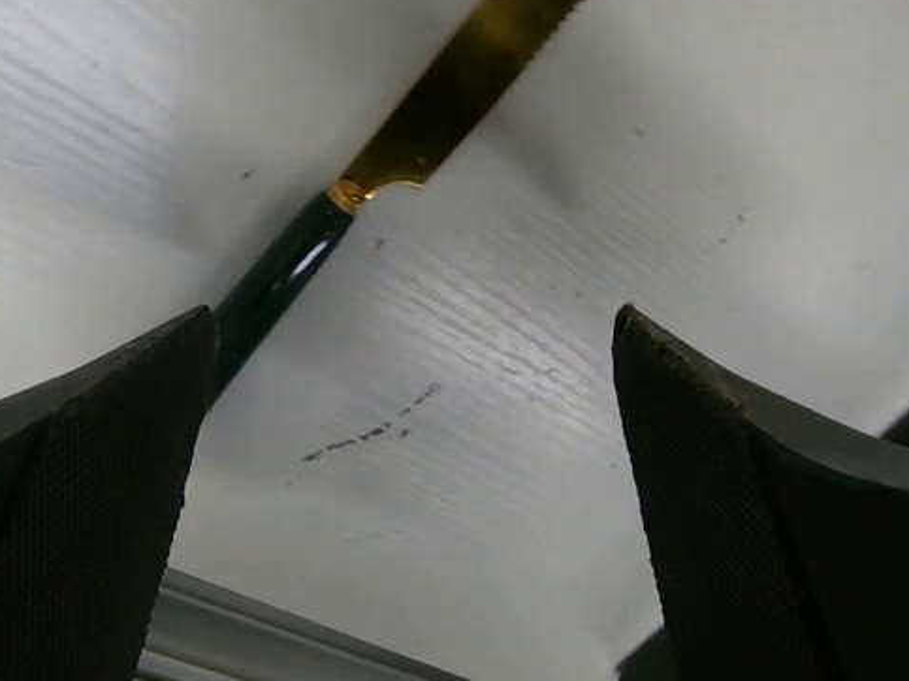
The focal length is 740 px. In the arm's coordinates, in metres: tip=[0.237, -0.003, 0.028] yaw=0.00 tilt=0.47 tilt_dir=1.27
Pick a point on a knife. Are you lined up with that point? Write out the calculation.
Knife: at (522, 12)
Where the gripper would land: (400, 270)
Offset right in the picture ≈ 0.025 m
Offset up in the picture ≈ 0.057 m
Picture right, in the arm's axes = (cos(yaw), sin(yaw)) = (cos(0.00), sin(0.00)) = (1.000, 0.000)
Picture up, in the arm's axes = (-sin(yaw), cos(yaw)) = (0.000, 1.000)
Move = offset right × picture right + offset up × picture up = 0.025 × (1.000, 0.000) + 0.057 × (0.000, 1.000) = (0.025, 0.057) m
Target = tip + move = (0.237, -0.003) + (0.025, 0.057) = (0.262, 0.054) m
Distance to move = √(0.025² + 0.057²) = 0.062 m
Lined up (within 0.02 m)? 0.062 ≥ 0.02, so no
